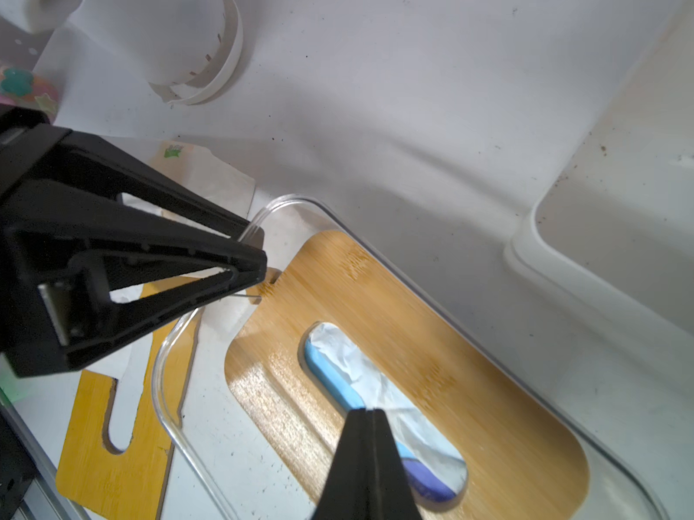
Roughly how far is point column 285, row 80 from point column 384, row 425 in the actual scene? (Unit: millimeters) About 294 millimeters.
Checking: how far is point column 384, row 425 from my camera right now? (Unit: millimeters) Roughly 84 millimeters.
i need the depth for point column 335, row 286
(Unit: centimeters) Close to 16.2 centimeters.
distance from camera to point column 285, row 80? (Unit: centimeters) Its depth is about 28.3 centimeters.
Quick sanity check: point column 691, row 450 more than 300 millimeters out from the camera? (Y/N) N.
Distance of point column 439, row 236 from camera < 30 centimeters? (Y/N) Y.
